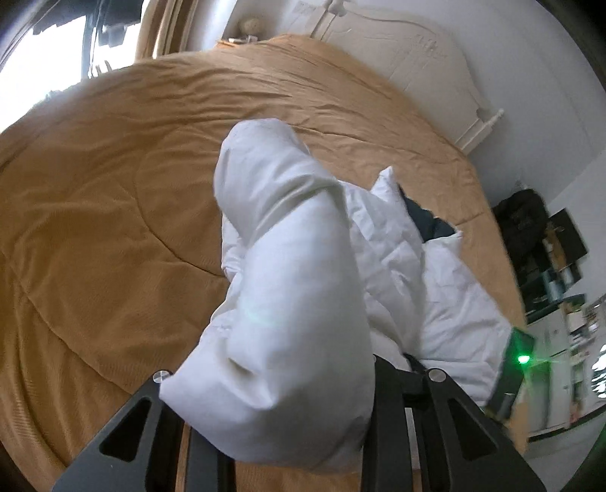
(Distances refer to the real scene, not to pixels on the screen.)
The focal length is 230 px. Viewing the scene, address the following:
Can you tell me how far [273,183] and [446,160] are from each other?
1218 millimetres

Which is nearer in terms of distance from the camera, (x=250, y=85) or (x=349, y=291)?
(x=349, y=291)

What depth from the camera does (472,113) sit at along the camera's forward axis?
1.22 metres

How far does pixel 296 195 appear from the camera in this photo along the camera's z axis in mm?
89

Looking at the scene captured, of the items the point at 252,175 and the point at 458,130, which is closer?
the point at 252,175

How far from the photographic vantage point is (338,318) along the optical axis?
0.07 m

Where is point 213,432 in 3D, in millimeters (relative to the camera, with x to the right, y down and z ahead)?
(-24, 50, 47)

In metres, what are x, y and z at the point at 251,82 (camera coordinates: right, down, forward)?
(-0.124, -0.436, 0.468)

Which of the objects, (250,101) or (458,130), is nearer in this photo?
(250,101)

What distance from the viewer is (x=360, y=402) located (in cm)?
6.1

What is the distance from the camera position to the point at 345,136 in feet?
1.68

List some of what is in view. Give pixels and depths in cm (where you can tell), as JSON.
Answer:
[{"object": "padded white jacket", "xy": [280, 288], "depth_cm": 7.0}, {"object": "white puffy jacket", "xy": [398, 257]}]

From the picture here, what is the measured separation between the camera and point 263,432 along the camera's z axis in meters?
0.05

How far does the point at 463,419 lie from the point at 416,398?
2.2 cm

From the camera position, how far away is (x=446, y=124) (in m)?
1.40

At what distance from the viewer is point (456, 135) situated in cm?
141.9

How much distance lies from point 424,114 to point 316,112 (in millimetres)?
1387

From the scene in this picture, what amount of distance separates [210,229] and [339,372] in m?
0.22
